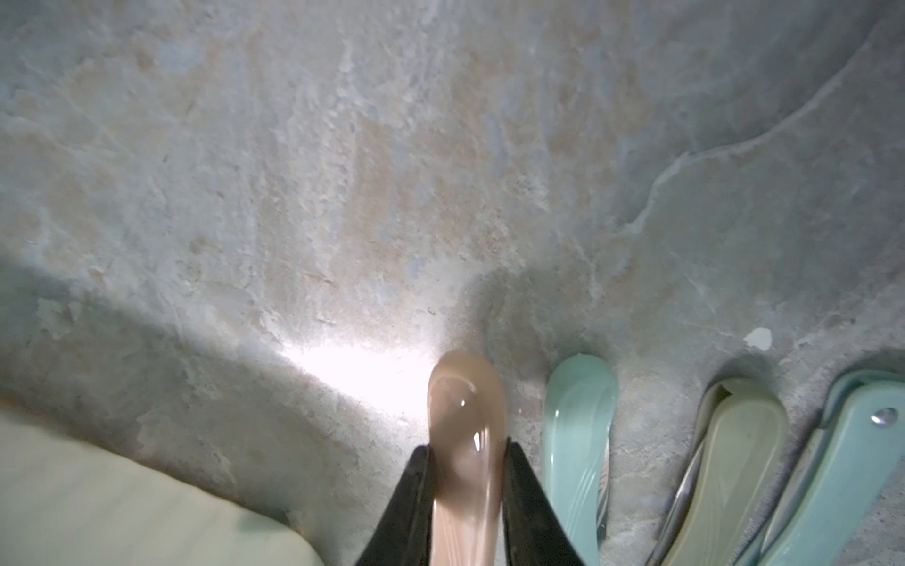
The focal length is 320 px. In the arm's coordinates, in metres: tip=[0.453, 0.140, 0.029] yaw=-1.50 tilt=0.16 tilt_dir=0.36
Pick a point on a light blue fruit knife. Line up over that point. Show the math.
Light blue fruit knife: at (582, 387)
Going straight down, the gripper lands at: (461, 461)
Offset right in the image: about 0.039 m
Offset up in the image: about 0.013 m
Image right, in the arm's axes = (cos(yaw), sin(yaw)) = (cos(-1.50), sin(-1.50)) = (0.071, -0.997)
Image up, in the arm's axes = (-sin(yaw), cos(yaw)) = (0.997, 0.071)
Move = offset right * image right + offset up * image up = 0.039 * (0.071, -0.997) + 0.013 * (0.997, 0.071) = (0.016, -0.038) m
Target = tip + move = (0.453, 0.140) + (0.016, -0.038) = (0.469, 0.102) m
Length of the move = sqrt(0.016^2 + (-0.038)^2) = 0.041 m
Lined up already (within 0.02 m)? 0.041 >= 0.02, so no
